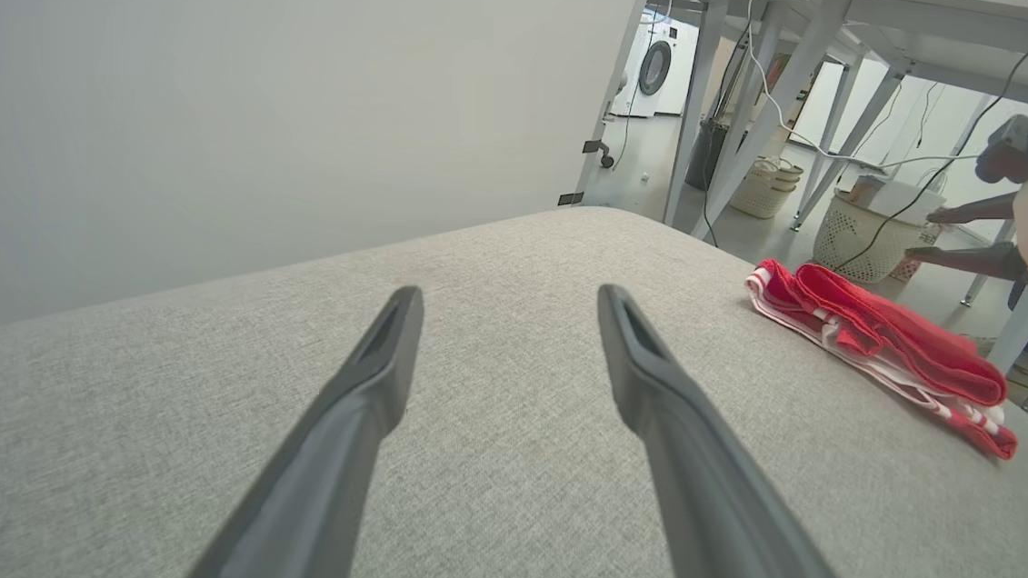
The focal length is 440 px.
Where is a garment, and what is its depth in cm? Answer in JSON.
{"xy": [885, 339], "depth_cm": 30.3}
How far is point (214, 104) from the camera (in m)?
0.384
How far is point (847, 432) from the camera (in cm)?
24.4
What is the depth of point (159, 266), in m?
0.419
